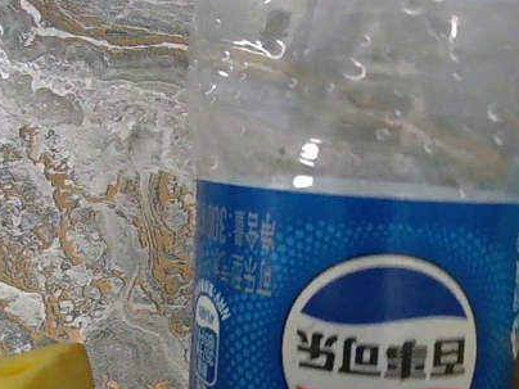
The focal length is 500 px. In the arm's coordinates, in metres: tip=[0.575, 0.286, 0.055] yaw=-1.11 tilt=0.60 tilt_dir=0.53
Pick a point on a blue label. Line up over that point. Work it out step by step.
Blue label: pixel (356, 334)
Spot straight below the gripper: (298, 364)
Offset right in the picture ~ 0.009 m
Offset up in the picture ~ 0.010 m
Picture right, in the arm's axes = (cos(yaw), sin(yaw)) = (cos(-1.11), sin(-1.11)) = (0.445, -0.896)
Picture up, in the arm's axes = (-sin(yaw), cos(yaw)) = (0.896, 0.445)
Move = offset right * picture right + offset up * picture up = 0.009 * (0.445, -0.896) + 0.010 * (0.896, 0.445) = (0.013, -0.004) m
New position = tip + move = (0.575, 0.286) + (0.013, -0.004) = (0.588, 0.282) m
Distance to move = sqrt(0.013**2 + (-0.004)**2) = 0.014 m
Lined up to begin with (within 0.02 m)? 0.014 < 0.02, so yes
